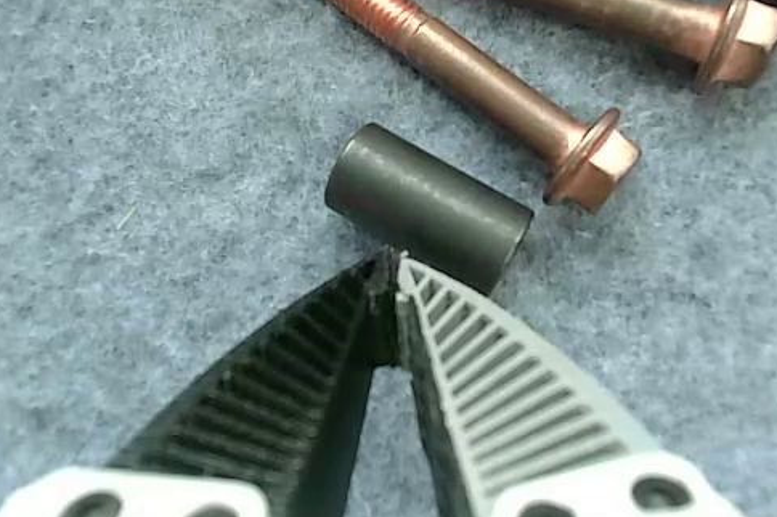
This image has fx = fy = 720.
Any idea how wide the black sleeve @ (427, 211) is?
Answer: 1.7 centimetres
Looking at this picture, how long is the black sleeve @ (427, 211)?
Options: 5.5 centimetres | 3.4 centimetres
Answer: 3.4 centimetres
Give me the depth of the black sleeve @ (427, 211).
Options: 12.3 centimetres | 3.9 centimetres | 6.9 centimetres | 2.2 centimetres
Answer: 12.3 centimetres
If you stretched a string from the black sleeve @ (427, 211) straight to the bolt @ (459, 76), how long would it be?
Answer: 2.6 centimetres
